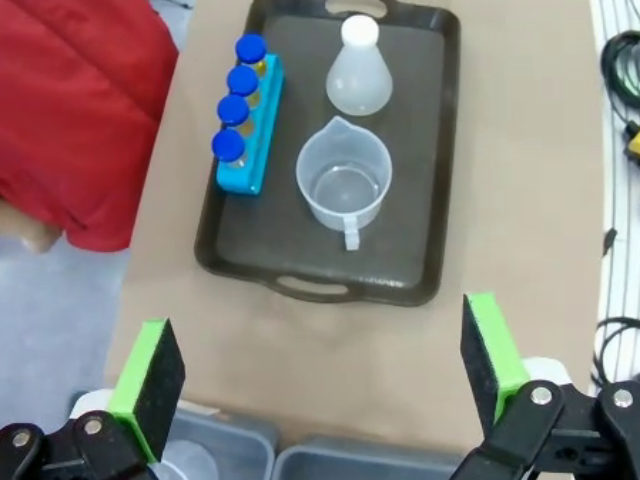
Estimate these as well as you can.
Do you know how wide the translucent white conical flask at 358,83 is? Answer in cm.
6.1

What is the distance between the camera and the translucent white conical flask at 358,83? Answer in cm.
58.8

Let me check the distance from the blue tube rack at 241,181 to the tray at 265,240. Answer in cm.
8.2

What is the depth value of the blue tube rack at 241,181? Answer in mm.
589

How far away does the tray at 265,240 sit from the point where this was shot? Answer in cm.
62.1

